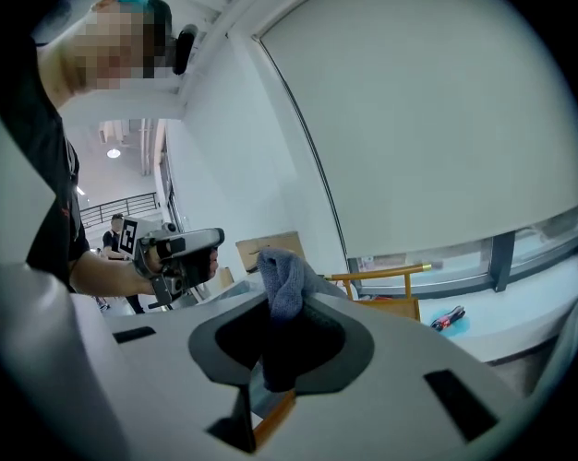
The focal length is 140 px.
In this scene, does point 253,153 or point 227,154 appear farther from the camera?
point 227,154

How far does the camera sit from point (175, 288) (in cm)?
18.8

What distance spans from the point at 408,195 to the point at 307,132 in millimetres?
612

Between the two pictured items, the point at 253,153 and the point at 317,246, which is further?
the point at 253,153

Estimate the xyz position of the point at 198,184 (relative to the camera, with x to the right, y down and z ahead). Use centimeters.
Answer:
(-97.3, -48.1, 127.8)

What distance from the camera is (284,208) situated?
66.2 centimetres

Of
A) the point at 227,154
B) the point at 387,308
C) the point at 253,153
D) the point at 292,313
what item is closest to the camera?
the point at 292,313

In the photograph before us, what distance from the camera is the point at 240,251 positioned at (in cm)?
102.2

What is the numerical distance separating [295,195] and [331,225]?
0.27 metres

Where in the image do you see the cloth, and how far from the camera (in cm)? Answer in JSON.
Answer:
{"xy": [284, 279], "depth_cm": 9.4}

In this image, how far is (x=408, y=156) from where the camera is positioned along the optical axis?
0.44 metres

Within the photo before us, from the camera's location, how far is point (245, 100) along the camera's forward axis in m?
0.60

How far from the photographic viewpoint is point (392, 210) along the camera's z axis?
552 millimetres

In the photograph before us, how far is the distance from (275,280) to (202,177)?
1.46 m

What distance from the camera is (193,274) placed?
21.4cm

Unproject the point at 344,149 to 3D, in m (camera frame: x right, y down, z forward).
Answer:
(0.279, -0.398, 0.598)

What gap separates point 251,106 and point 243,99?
12.2cm

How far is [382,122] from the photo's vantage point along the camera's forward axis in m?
0.45
